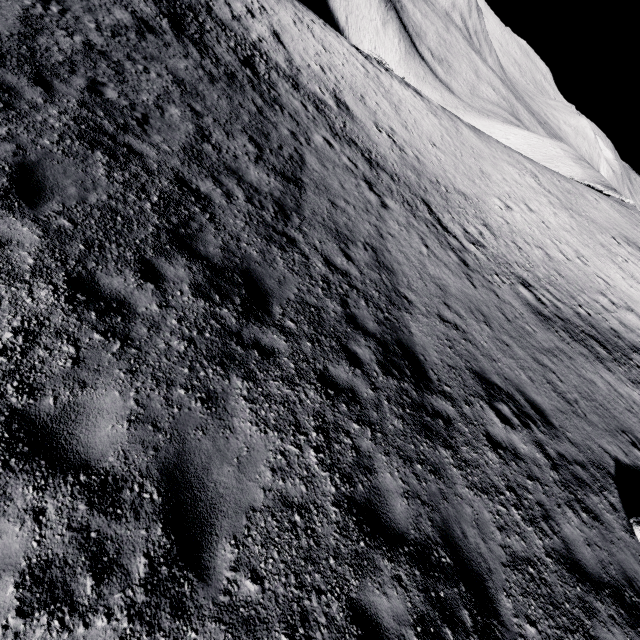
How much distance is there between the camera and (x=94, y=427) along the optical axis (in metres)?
3.62

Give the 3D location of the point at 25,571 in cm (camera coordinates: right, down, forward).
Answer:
(-252, 215, 274)

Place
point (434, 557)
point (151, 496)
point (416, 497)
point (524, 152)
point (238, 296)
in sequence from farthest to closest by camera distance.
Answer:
point (524, 152), point (238, 296), point (416, 497), point (434, 557), point (151, 496)

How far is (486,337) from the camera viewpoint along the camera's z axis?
1071cm

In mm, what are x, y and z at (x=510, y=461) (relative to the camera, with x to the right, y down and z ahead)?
(4042, 3002, 6789)

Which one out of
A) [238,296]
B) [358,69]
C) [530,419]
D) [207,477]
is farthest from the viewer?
[358,69]

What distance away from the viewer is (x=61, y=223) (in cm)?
518

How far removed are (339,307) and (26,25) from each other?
35.0 ft

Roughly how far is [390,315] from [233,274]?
14.4 ft

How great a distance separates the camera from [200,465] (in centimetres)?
394

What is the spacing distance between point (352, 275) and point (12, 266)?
7.06 m

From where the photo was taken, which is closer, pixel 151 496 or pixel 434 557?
pixel 151 496

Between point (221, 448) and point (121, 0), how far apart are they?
17.0 m

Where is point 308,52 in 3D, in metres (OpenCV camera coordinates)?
(-0.81, -18.80, 22.48)

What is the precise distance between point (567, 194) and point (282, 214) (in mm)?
34905

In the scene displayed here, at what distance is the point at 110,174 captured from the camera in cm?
659

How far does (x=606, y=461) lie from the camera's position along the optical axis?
857cm

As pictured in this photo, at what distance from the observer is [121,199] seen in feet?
20.7

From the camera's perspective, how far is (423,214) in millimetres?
16953

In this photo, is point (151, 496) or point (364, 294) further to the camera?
point (364, 294)

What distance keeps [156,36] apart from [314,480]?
53.0 ft

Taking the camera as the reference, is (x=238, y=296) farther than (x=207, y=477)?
Yes

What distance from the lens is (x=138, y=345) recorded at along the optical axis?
178 inches
